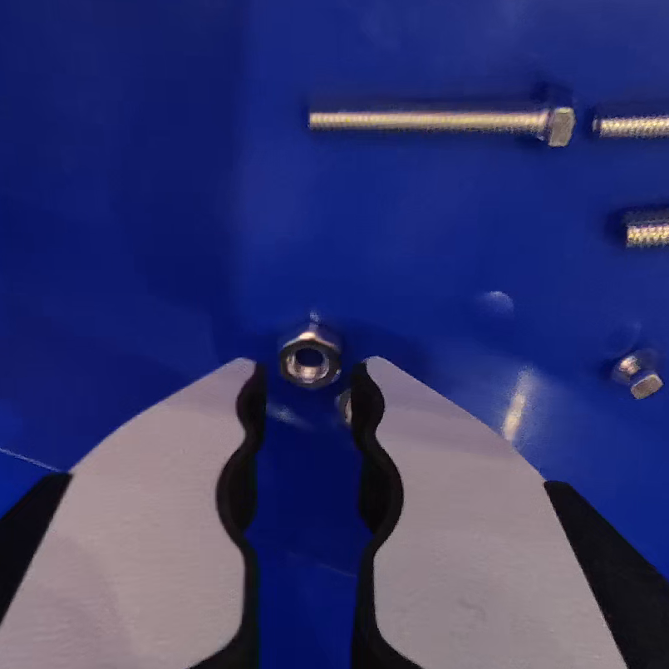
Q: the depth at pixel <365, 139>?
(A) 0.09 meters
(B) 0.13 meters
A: (B) 0.13 meters
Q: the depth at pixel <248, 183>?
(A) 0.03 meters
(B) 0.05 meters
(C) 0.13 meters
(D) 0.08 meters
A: (C) 0.13 meters
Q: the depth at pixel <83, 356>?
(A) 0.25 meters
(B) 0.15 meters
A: (B) 0.15 meters
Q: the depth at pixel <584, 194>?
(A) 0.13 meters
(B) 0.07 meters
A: (A) 0.13 meters
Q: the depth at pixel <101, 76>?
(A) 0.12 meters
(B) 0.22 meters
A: (A) 0.12 meters
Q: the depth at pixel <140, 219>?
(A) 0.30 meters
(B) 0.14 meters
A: (B) 0.14 meters
